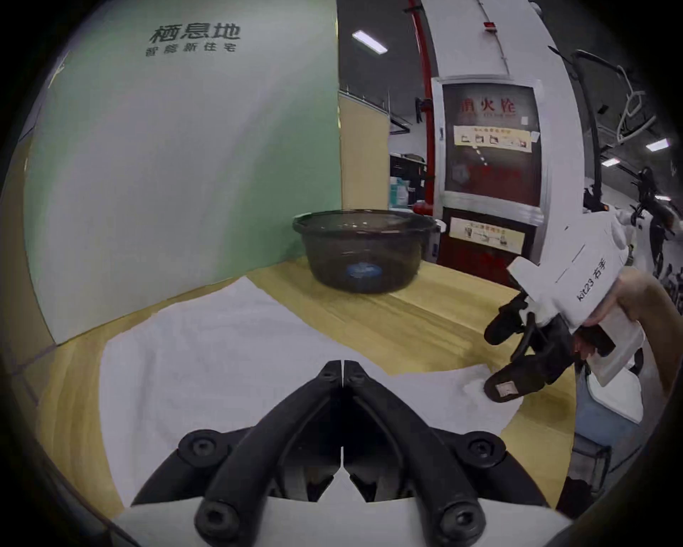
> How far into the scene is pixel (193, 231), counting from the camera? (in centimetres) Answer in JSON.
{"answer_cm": 43.7}
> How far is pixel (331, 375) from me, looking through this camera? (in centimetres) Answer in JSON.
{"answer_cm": 9.3}
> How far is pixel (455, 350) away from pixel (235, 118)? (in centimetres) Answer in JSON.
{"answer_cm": 74.7}
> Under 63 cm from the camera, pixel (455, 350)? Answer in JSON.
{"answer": true}
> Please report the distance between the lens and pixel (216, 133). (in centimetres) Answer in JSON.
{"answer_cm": 39.2}
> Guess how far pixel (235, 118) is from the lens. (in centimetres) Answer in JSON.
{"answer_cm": 41.1}
